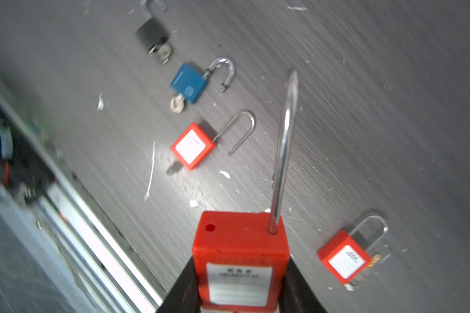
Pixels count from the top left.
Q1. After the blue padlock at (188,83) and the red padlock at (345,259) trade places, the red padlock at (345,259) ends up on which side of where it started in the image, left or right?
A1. left

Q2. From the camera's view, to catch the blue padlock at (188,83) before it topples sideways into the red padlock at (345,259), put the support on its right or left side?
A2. right

